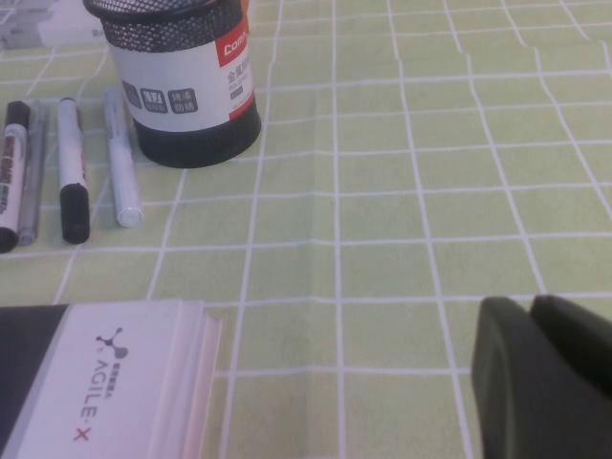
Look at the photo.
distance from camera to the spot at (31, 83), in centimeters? 46.2 centimetres.
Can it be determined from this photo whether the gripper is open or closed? No, the view of the dark part at the lower right edge is insufficient to determine whether the gripper is open or closed.
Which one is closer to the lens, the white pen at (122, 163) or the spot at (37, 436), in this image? The spot at (37, 436).
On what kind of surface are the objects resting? A green surface with a white grid pattern
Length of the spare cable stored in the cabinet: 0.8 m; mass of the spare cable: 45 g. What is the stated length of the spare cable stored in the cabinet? 0.8 m
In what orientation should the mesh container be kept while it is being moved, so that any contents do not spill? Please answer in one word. Upright
